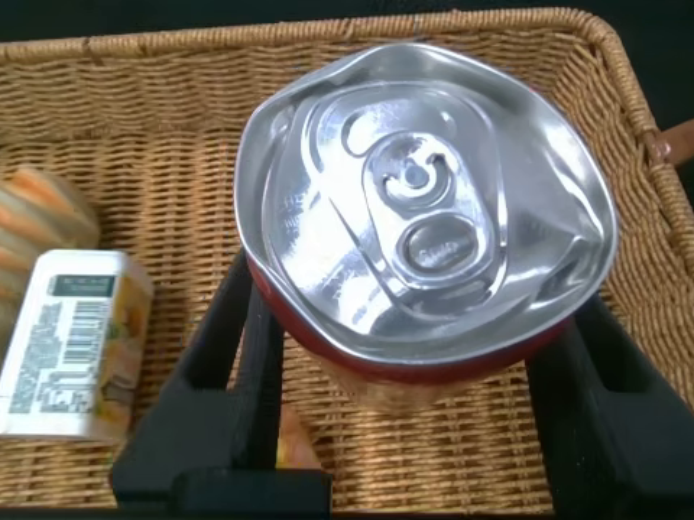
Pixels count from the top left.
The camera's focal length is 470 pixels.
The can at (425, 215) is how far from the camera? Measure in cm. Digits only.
9.3
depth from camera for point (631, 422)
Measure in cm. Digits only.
8.2
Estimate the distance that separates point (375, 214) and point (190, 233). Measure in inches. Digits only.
8.0
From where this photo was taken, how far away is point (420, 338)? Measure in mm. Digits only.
86
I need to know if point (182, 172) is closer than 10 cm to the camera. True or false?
False
